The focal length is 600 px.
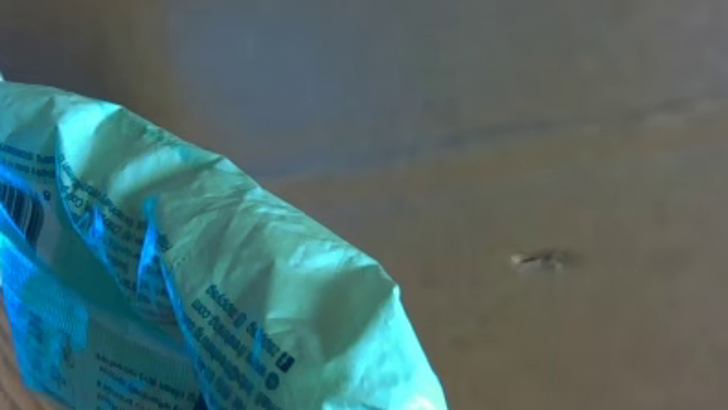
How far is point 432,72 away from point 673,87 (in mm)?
65

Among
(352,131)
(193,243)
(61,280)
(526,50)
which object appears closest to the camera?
(193,243)

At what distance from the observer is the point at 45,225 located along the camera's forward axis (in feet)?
0.332

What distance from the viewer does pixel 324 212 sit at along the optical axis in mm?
210

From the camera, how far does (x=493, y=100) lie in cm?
18.1

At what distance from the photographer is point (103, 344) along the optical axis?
4.10 inches

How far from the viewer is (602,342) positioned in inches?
8.01

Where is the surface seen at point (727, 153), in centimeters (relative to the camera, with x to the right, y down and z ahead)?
(9.8, -1.4, 17.2)

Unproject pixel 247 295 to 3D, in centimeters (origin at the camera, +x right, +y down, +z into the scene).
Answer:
(-1.5, 1.1, 7.4)

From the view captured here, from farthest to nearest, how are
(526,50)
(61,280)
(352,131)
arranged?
1. (352,131)
2. (526,50)
3. (61,280)

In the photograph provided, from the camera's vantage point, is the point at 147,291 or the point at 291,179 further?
the point at 291,179

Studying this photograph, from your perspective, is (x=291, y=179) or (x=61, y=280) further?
(x=291, y=179)

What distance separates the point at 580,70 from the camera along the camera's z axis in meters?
0.173

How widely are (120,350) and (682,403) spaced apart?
182 mm

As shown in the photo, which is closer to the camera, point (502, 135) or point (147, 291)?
point (147, 291)

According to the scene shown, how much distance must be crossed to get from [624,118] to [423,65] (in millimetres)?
58

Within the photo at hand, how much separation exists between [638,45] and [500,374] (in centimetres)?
11.7

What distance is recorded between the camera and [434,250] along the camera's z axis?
0.205m

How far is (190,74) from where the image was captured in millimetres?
203

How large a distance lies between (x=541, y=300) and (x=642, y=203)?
0.144 ft

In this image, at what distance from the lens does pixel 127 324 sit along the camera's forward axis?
0.325 ft

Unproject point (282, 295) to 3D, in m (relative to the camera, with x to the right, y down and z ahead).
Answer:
(-0.010, 0.011, 0.074)
